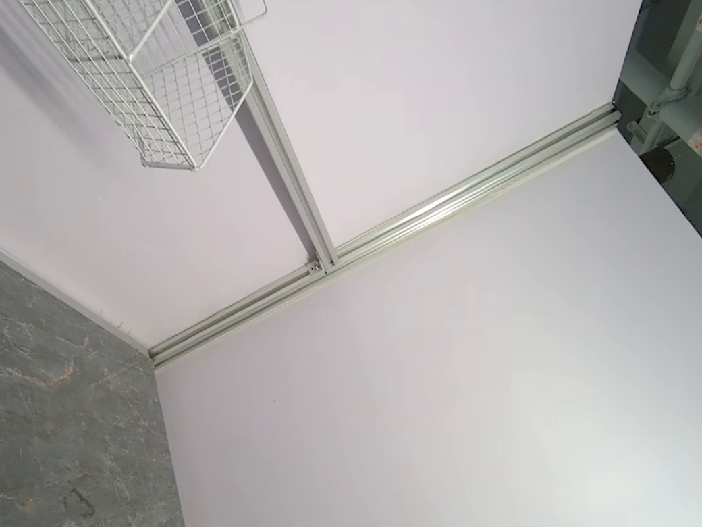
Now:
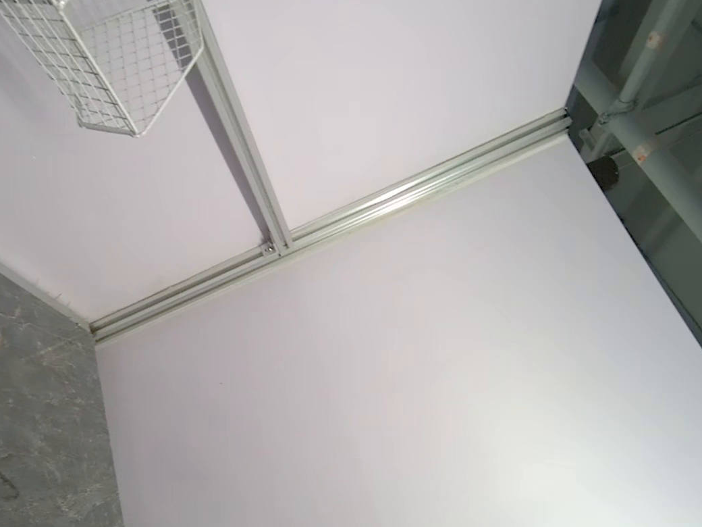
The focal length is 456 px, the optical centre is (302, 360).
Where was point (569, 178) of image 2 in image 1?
[622, 173]
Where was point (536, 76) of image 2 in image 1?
[580, 74]
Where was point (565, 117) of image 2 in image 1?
[613, 112]
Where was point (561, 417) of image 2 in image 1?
[631, 421]
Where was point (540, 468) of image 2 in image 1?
[611, 475]
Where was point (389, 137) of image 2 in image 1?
[431, 148]
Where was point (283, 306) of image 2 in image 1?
[332, 322]
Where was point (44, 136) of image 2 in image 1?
[108, 178]
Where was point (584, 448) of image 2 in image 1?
[659, 452]
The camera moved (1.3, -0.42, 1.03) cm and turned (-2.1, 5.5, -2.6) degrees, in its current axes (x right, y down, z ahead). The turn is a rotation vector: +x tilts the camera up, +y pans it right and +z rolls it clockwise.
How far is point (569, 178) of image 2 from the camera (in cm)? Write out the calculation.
Same point in image 1: (622, 173)
Lens distortion: small, but non-square pixels can throw off triangulation
Depth ≈ 81.3 cm
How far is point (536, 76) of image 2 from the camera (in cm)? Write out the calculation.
Same point in image 1: (580, 74)
Lens distortion: small, but non-square pixels can throw off triangulation
Depth ≈ 73.4 cm
